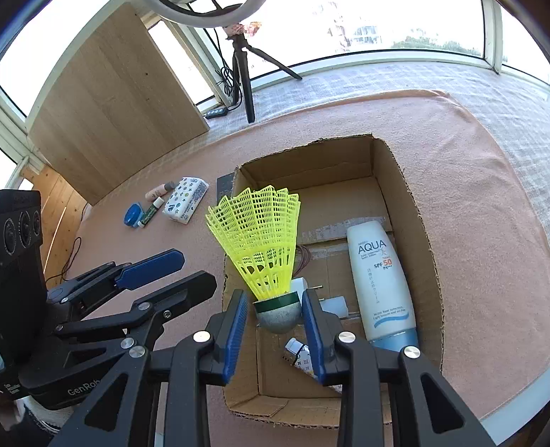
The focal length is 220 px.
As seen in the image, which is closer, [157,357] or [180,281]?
[157,357]

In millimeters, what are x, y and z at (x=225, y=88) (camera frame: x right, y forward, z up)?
(-119, 452, 332)

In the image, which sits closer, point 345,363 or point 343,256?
point 345,363

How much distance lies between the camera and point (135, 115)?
0.404 m

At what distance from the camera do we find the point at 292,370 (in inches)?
7.06

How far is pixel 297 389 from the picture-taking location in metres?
0.169

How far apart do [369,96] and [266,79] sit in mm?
277

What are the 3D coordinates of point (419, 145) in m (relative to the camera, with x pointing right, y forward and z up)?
(0.212, 0.256, 0.118)

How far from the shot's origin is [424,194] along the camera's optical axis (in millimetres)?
222

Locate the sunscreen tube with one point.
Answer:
(379,280)

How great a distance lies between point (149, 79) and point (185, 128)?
158 mm

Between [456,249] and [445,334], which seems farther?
[456,249]

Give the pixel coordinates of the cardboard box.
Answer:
(397,178)

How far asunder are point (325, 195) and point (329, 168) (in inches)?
1.35

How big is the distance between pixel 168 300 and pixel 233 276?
0.092m

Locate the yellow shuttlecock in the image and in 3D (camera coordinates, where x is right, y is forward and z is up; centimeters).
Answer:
(258, 241), at (-1.0, 13.2, -1.1)

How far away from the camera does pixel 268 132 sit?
376 mm

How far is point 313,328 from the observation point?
0.082 metres

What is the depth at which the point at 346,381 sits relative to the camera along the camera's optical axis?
2.23 inches

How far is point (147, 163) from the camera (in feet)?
1.704
